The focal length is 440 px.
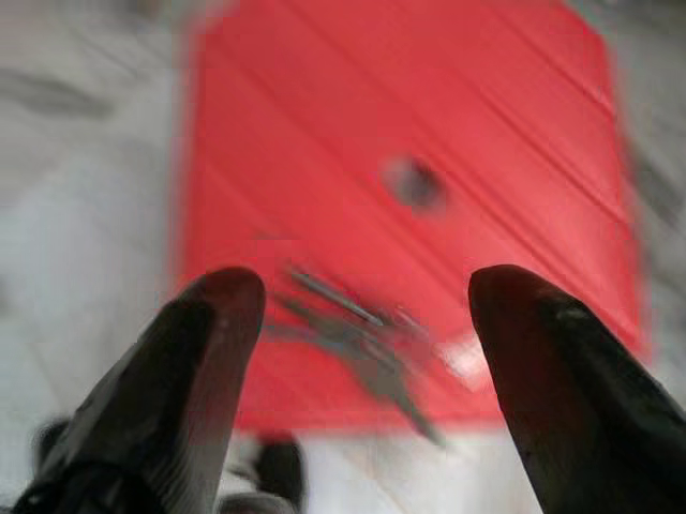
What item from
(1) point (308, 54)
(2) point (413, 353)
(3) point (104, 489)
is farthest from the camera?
(1) point (308, 54)

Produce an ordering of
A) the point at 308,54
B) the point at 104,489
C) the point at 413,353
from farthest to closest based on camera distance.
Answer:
the point at 308,54, the point at 413,353, the point at 104,489

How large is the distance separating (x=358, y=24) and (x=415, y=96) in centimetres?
5.8

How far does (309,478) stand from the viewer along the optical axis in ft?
2.019

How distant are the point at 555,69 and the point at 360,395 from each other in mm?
229

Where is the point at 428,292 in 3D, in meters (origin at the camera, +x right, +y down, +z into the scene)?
(0.046, 0.021, 0.229)

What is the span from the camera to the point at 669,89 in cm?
86.1

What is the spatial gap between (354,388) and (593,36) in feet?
0.862

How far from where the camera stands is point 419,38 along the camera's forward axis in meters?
0.261

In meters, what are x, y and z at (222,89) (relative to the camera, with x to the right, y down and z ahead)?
(-0.068, -0.094, 0.244)

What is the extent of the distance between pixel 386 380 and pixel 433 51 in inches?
7.69

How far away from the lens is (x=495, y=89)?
0.258m

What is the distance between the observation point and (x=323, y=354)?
21.6cm

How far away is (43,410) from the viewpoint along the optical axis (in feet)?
1.996

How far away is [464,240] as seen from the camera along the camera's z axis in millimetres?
237

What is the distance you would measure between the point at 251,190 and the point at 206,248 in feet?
0.130

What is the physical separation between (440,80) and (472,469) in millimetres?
589

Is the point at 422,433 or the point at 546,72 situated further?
the point at 546,72

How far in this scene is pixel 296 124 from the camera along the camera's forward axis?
0.799 feet

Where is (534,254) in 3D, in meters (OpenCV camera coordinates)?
(0.108, 0.001, 0.240)

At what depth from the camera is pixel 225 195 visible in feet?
0.760

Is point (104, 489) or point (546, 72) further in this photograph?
point (546, 72)
